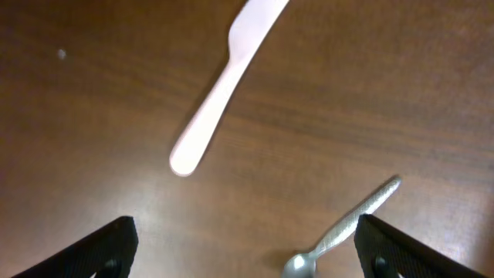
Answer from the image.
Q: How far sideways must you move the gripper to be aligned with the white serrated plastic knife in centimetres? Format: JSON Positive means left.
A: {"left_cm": -0.9}
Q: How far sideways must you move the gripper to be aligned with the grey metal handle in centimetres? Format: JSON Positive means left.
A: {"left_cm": -7.5}
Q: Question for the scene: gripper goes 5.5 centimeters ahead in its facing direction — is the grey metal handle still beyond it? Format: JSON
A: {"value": true}
